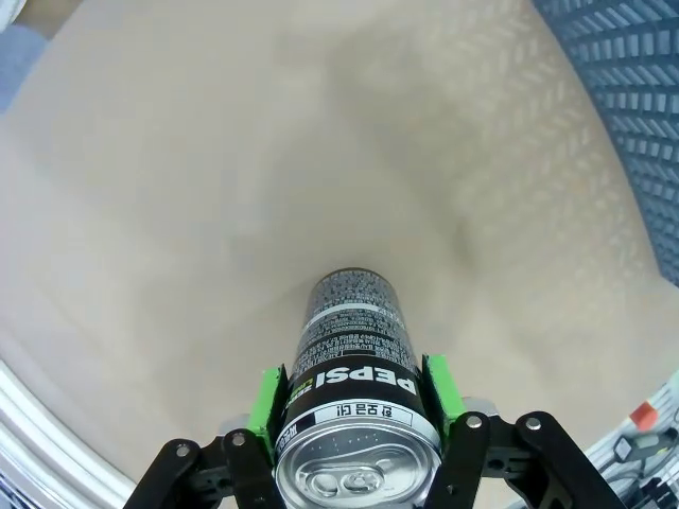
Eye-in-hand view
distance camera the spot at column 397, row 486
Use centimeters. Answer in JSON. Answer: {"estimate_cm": 10.6}
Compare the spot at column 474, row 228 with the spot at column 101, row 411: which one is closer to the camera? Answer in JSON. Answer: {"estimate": "spot at column 474, row 228"}
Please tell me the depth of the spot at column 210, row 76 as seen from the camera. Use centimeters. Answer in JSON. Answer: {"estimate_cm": 19.6}
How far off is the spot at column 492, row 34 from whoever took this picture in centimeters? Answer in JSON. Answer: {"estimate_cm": 19.1}
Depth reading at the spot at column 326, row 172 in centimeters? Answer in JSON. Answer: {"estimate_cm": 21.8}
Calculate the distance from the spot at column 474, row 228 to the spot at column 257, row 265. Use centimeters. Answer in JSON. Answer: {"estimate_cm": 13.8}
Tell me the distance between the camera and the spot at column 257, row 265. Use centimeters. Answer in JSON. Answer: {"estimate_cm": 23.6}
